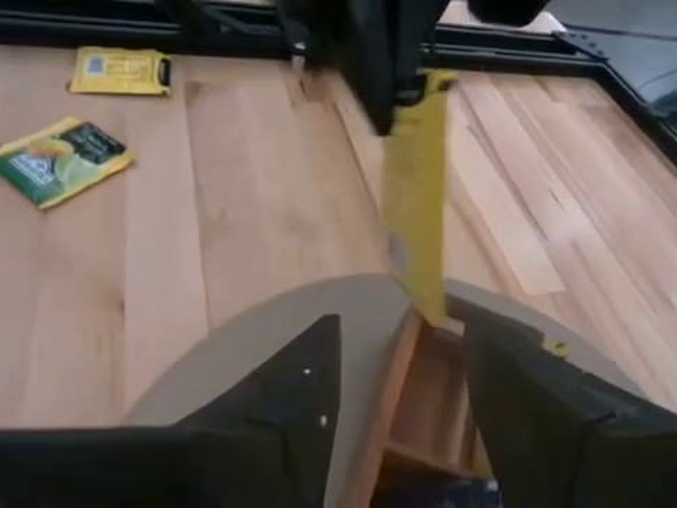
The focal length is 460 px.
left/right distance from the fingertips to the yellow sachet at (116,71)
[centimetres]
left by 22.4

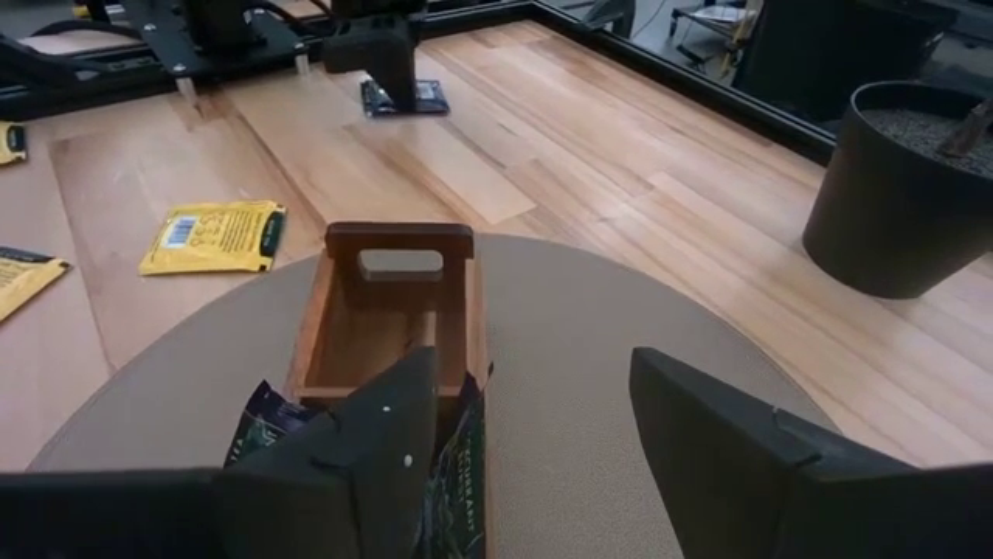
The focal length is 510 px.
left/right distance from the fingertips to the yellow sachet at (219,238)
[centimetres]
left by 18.1

